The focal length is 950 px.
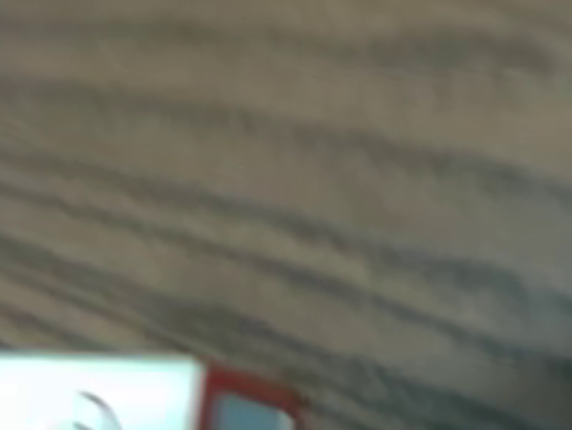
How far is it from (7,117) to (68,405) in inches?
2.97

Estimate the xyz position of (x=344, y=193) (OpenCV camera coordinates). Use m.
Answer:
(0.009, -0.003, 0.141)

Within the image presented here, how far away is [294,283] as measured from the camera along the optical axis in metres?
0.14

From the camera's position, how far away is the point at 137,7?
16.9cm

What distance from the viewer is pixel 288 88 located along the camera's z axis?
0.496 feet

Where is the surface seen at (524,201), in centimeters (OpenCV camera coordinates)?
(3.4, -0.2, 12.9)

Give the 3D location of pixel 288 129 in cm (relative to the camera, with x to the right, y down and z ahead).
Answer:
(0.1, -1.3, 14.9)

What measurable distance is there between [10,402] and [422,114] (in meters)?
0.07

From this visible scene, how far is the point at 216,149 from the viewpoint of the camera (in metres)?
0.15

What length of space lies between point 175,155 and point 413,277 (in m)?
0.05

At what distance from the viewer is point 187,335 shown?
0.471 ft

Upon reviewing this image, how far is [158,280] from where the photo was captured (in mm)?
149

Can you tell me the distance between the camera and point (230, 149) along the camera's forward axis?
0.15 m

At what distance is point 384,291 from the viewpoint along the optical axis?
0.13 m

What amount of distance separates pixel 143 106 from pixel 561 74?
0.226 ft

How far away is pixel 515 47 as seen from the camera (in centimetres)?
13.8
